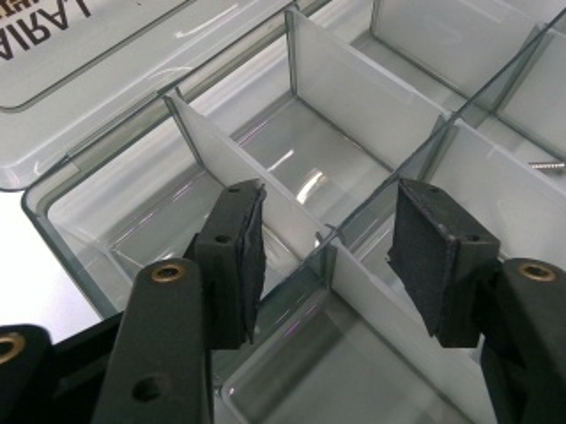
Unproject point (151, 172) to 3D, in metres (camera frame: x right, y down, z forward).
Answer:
(-0.049, -0.015, 0.147)

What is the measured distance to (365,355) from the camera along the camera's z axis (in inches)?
4.53

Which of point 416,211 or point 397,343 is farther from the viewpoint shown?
point 397,343

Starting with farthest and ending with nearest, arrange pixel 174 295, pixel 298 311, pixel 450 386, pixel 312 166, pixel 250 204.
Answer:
pixel 312 166 → pixel 298 311 → pixel 450 386 → pixel 250 204 → pixel 174 295

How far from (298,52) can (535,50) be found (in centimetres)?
7.7

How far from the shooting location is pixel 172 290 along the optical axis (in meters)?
0.060

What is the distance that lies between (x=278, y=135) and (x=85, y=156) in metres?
0.069

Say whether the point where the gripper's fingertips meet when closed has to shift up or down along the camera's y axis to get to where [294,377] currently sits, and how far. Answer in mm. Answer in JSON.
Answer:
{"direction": "down", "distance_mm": 47}

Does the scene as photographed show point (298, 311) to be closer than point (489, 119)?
Yes

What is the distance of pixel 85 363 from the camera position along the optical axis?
0.062 metres

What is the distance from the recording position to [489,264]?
0.061 metres

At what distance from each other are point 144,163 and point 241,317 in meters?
0.099

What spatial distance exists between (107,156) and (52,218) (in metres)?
0.022

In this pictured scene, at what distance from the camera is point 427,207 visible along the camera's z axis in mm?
72

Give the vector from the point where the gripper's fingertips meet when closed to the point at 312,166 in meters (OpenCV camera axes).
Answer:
(-0.005, -0.019, 0.034)

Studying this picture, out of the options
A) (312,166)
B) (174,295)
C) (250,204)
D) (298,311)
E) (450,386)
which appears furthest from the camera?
(312,166)

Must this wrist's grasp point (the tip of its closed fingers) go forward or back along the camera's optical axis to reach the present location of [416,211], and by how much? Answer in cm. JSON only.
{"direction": "back", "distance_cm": 3.7}

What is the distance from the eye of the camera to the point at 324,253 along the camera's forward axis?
0.094 metres

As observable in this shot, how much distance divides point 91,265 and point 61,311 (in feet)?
0.155

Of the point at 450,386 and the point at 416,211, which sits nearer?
the point at 416,211

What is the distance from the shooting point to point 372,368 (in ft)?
0.372

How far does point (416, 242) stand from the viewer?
0.249 feet

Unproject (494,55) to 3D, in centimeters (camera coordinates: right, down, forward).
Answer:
(7.5, -5.5, 13.1)

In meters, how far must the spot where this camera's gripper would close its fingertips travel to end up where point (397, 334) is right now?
0.036

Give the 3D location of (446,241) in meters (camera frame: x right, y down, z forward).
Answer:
(0.027, 0.005, 0.062)

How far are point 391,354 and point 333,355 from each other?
0.058 ft

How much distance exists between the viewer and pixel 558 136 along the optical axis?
0.132 m
